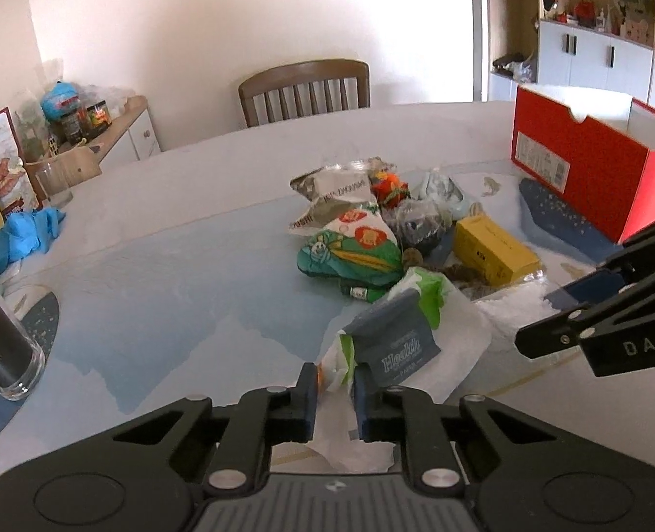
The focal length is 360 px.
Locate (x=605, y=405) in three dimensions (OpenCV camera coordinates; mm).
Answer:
(182, 89, 173)

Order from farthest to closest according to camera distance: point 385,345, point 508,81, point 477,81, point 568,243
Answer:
1. point 477,81
2. point 508,81
3. point 568,243
4. point 385,345

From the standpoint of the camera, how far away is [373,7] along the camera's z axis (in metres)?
1.074

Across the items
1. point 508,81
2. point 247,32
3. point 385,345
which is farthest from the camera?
point 508,81

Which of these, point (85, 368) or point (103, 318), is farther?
point (103, 318)

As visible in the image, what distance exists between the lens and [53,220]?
0.457 m

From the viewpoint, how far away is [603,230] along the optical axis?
28.8cm

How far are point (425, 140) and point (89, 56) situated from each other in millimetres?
1188

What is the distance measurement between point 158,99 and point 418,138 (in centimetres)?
101.6

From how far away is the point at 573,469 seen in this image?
5.0 cm

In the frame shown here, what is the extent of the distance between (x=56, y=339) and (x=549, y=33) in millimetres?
2952

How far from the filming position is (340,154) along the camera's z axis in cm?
49.7

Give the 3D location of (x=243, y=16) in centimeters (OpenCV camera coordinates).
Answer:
(-28.6, -85.1, 100.2)

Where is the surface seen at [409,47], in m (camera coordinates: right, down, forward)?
(0.307, -0.849, 1.199)

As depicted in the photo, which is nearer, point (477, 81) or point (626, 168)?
point (626, 168)

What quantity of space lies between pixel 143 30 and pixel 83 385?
1.211 metres

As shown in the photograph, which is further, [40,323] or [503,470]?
[40,323]

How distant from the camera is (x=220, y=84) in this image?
1.131 metres

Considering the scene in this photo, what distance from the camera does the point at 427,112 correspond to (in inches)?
24.38

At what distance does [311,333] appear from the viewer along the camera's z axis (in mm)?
256

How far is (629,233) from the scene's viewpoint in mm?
271

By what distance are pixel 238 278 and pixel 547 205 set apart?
33.6 cm

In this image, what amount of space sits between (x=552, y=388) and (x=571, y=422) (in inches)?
1.09
